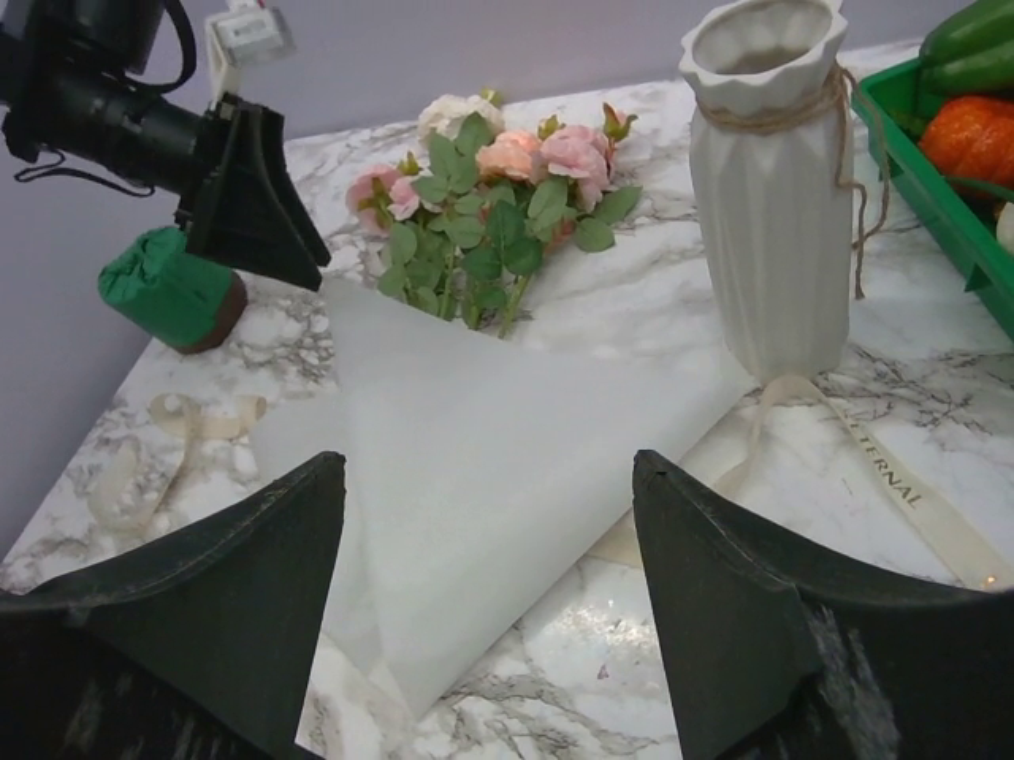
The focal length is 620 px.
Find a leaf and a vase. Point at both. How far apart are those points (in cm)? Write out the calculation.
Leaf: pixel (593, 236), depth ≈ 58.3 cm
Vase: pixel (758, 56), depth ≈ 30.3 cm
Gap across the image ≈ 5.1 cm
Depth gap = 58.3 − 30.3 = 28.0 cm
Distance = √(gap across the image² + depth gap²) = √(5.1² + 28.0²) = 28.5 cm
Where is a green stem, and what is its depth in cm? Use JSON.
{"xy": [523, 284], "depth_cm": 55.8}
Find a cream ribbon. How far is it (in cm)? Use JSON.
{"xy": [181, 418], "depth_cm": 69.3}
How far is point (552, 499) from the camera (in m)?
0.43
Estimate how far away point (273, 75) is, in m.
0.87
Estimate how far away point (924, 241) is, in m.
0.45
